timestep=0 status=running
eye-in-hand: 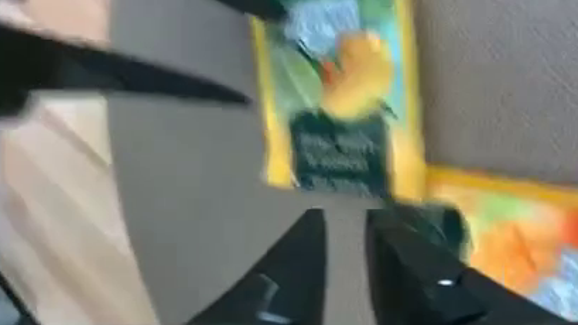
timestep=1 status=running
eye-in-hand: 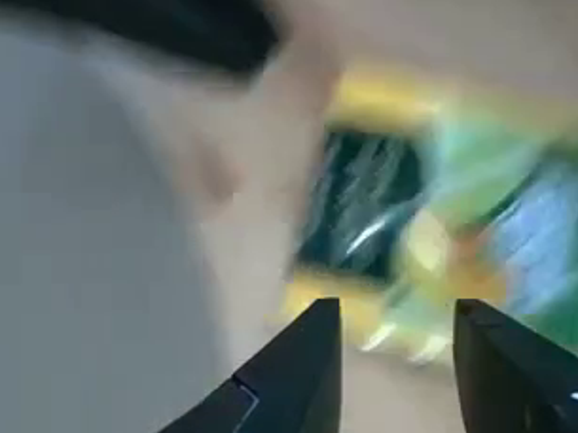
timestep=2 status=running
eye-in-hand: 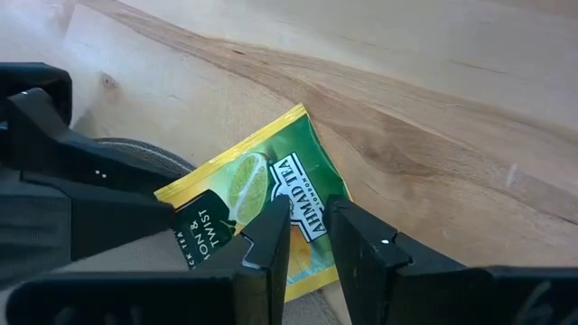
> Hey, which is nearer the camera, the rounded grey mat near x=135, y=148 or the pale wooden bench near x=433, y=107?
The pale wooden bench.
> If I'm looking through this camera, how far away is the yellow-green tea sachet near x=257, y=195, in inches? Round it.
Around 4 in.
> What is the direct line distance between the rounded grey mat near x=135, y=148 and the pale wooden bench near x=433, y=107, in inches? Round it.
Around 6 in.
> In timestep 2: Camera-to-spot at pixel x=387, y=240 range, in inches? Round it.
Around 3 in.
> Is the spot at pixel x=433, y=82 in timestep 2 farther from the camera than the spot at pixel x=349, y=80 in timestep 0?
No.
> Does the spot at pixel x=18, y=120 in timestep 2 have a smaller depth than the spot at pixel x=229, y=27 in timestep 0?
Yes.
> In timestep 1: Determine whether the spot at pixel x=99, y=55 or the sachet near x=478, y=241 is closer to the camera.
The sachet near x=478, y=241.
